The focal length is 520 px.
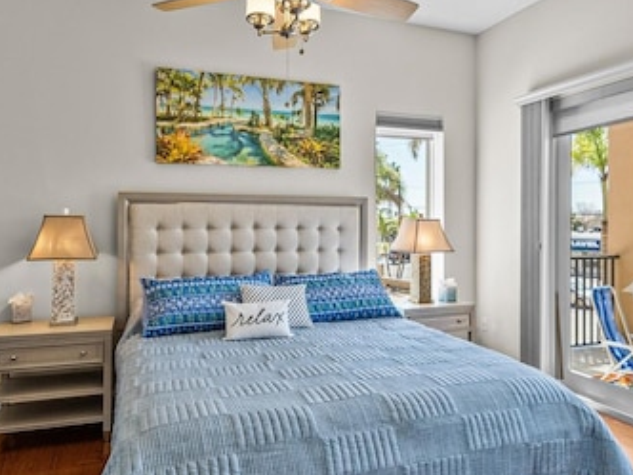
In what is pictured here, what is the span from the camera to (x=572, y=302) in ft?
13.1

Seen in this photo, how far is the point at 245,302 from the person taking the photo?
3000mm

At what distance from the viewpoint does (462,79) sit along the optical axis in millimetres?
4529

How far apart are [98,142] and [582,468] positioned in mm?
3163

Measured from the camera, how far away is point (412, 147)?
450 centimetres

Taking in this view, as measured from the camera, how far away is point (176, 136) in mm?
3536

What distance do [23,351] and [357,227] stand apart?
2.37m

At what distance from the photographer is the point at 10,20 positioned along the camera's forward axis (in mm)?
3179

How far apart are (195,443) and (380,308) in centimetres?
194

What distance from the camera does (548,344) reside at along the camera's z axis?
13.2 feet

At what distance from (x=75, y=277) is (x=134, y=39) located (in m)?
1.63

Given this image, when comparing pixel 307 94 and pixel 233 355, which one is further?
pixel 307 94

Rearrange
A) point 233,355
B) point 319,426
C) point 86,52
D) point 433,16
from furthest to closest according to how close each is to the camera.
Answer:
point 433,16 > point 86,52 > point 233,355 > point 319,426

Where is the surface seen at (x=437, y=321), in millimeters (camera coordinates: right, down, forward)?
(878, 609, 3901)

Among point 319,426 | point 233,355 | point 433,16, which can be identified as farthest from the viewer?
point 433,16

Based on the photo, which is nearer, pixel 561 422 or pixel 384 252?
pixel 561 422

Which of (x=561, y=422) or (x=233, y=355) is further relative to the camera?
(x=233, y=355)

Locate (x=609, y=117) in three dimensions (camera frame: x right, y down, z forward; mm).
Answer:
(1931, -803, 3545)

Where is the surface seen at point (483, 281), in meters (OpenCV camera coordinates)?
(1.40, 0.37, 4.53)

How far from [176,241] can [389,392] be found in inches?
80.7

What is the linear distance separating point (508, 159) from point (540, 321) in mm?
1282

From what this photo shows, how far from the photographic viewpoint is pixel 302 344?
2.60 m

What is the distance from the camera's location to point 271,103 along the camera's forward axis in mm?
3797
